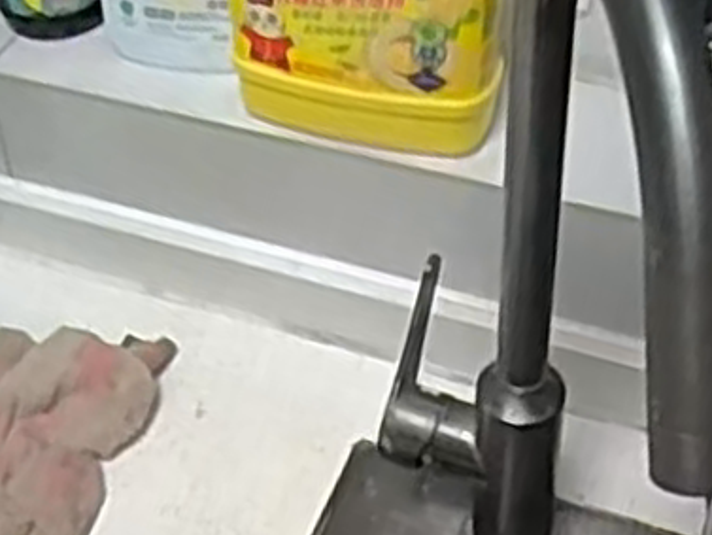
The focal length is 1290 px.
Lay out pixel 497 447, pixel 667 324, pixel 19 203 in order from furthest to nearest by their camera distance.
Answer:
1. pixel 19 203
2. pixel 497 447
3. pixel 667 324

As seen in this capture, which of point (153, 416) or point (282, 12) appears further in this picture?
point (153, 416)

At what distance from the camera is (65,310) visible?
832 mm

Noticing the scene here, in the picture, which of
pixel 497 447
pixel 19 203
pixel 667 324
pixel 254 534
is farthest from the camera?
pixel 19 203

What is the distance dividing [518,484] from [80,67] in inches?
14.50

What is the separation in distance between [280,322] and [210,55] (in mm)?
168

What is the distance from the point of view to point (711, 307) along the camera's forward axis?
1.099 ft

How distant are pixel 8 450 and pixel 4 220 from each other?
19.8 cm

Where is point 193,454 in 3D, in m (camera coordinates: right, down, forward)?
(-0.093, 0.107, 0.739)

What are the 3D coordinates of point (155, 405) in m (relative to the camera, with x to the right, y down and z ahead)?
(-0.118, 0.081, 0.757)

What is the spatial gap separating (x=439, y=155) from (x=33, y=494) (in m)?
0.289

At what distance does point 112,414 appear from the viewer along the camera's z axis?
0.730 m

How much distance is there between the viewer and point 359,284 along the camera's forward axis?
79.3 centimetres

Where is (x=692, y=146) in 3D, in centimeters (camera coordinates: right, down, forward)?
(8.4, -3.0, 32.6)

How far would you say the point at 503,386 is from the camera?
598mm

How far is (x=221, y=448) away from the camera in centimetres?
74.3

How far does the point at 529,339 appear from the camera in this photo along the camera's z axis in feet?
1.889

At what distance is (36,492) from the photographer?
0.705 m

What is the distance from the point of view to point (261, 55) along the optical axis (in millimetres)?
688

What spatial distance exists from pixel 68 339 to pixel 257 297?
120mm

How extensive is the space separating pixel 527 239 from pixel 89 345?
0.312 meters

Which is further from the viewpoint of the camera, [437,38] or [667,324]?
[437,38]

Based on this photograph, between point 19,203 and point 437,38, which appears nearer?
point 437,38
